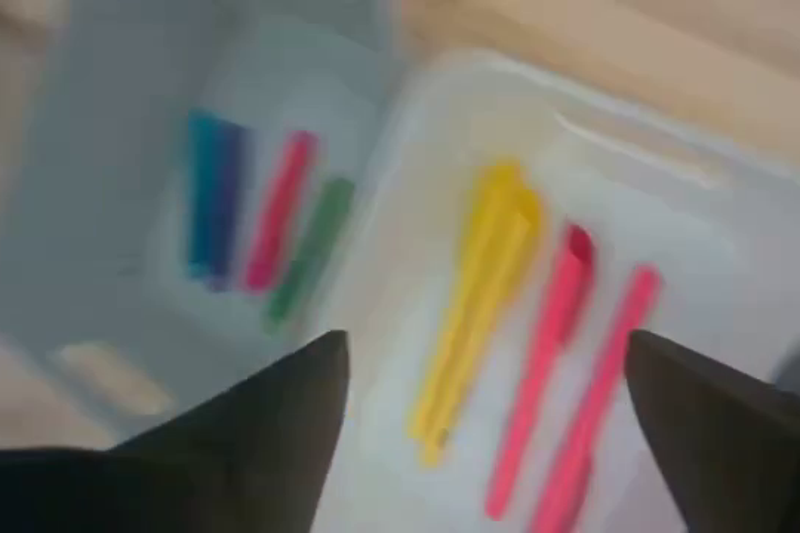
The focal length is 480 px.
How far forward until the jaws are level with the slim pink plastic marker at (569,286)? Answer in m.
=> 0.101 m.
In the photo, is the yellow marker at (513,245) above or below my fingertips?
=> Above.
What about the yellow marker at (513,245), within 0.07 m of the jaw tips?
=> No.
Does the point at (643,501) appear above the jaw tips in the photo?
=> No.
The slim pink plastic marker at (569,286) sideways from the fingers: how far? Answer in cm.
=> Right: 4.5 cm.
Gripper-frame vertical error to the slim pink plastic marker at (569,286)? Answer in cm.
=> Down: 2.6 cm.
